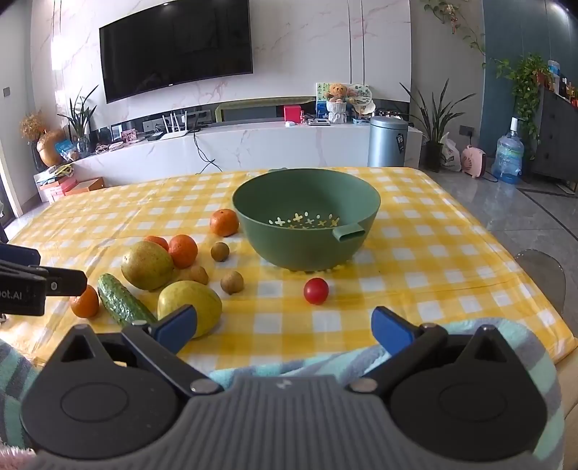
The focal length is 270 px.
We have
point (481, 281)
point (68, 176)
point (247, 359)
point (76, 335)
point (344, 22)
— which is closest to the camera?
point (76, 335)

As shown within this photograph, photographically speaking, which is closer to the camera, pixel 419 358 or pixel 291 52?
pixel 419 358

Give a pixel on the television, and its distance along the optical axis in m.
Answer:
(176, 45), 1.402 m

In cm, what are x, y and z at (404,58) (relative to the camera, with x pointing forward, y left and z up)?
(154.4, -90.3, 140.0)

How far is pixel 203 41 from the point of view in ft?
4.63

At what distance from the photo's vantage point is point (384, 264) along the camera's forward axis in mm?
344

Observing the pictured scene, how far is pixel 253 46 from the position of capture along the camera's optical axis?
5.023ft

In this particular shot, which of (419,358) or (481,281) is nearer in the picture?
(419,358)

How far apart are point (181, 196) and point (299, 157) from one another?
1.34 m

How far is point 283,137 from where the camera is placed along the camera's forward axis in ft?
5.59

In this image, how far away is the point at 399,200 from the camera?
49.6 centimetres

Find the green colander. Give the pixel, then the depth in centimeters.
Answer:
(307, 217), 45.0 centimeters

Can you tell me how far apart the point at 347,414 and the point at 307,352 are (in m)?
0.21

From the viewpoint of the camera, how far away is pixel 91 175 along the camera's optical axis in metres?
1.77

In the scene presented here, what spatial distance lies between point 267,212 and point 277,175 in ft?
0.20

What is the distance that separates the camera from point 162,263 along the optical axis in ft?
1.01

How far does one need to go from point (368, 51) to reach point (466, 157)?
44.41 inches

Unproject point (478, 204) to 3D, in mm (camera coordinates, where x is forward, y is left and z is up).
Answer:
(1395, -1232, 251)

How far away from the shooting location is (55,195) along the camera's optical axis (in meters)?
1.65
